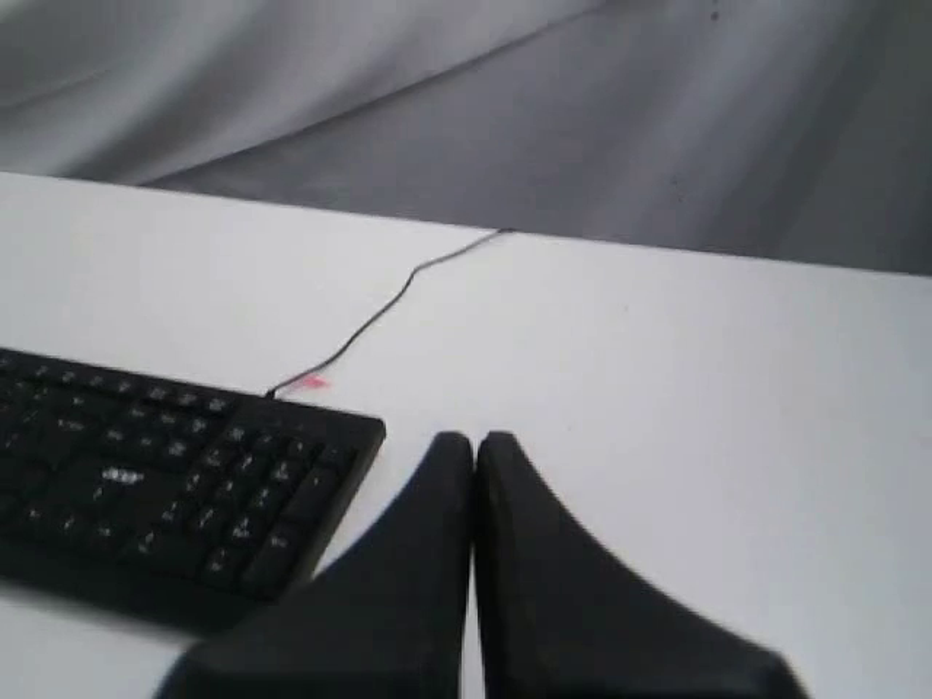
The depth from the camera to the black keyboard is 13.1 inches.
